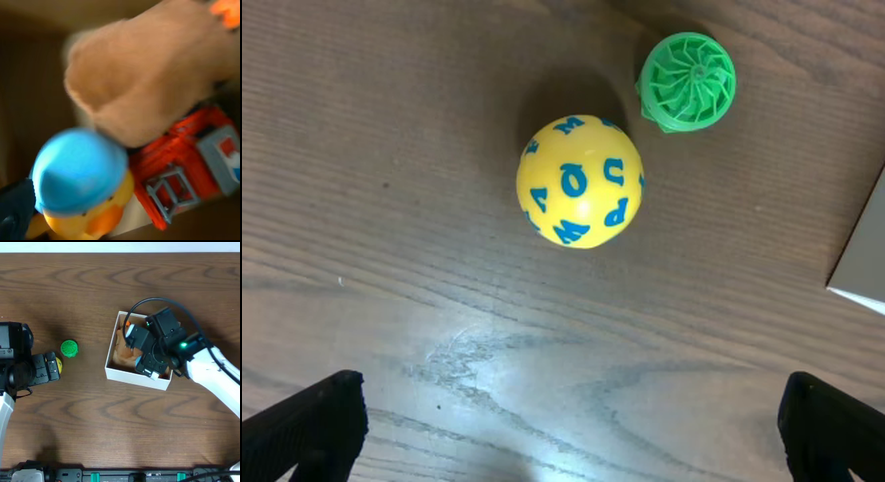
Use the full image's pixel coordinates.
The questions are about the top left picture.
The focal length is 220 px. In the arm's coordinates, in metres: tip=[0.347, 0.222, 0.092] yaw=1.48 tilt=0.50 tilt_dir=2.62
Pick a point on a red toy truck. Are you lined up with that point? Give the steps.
Red toy truck: pixel (190, 169)
Going straight down, the gripper lands at: (123, 180)
Offset right in the picture ≈ 0.041 m
Offset up in the picture ≈ 0.006 m
Picture right, in the arm's axes = (cos(yaw), sin(yaw)) = (cos(1.48), sin(1.48)) = (0.091, 0.996)
Picture up, in the arm's axes = (-sin(yaw), cos(yaw)) = (-0.996, 0.091)
Move = offset right * picture right + offset up * picture up = 0.041 * (0.091, 0.996) + 0.006 * (-0.996, 0.091) = (-0.002, 0.041) m
Target = tip + move = (0.347, 0.222) + (-0.002, 0.041) = (0.345, 0.263) m
Length of the move = sqrt((-0.002)^2 + 0.041^2) = 0.041 m
Lined up (within 0.02 m)? 0.041 >= 0.02, so no
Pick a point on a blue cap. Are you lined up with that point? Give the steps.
Blue cap: pixel (80, 180)
Going straight down, the gripper lands at: (123, 180)
Offset right in the picture ≈ -0.024 m
Offset up in the picture ≈ 0.003 m
Picture right, in the arm's axes = (cos(yaw), sin(yaw)) = (cos(1.48), sin(1.48)) = (0.091, 0.996)
Picture up, in the arm's axes = (-sin(yaw), cos(yaw)) = (-0.996, 0.091)
Move = offset right * picture right + offset up * picture up = -0.024 * (0.091, 0.996) + 0.003 * (-0.996, 0.091) = (-0.005, -0.024) m
Target = tip + move = (0.347, 0.222) + (-0.005, -0.024) = (0.342, 0.198) m
Length of the move = sqrt((-0.005)^2 + (-0.024)^2) = 0.025 m
Lined up (within 0.02 m)? 0.025 >= 0.02, so no
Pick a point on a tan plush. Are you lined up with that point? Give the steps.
Tan plush: pixel (150, 79)
Going straight down, the gripper lands at: (123, 180)
Offset right in the picture ≈ 0.011 m
Offset up in the picture ≈ 0.055 m
Picture right, in the arm's axes = (cos(yaw), sin(yaw)) = (cos(1.48), sin(1.48)) = (0.091, 0.996)
Picture up, in the arm's axes = (-sin(yaw), cos(yaw)) = (-0.996, 0.091)
Move = offset right * picture right + offset up * picture up = 0.011 * (0.091, 0.996) + 0.055 * (-0.996, 0.091) = (-0.054, 0.016) m
Target = tip + move = (0.347, 0.222) + (-0.054, 0.016) = (0.293, 0.238) m
Length of the move = sqrt((-0.054)^2 + 0.016^2) = 0.056 m
Lined up (within 0.02 m)? 0.056 >= 0.02, so no
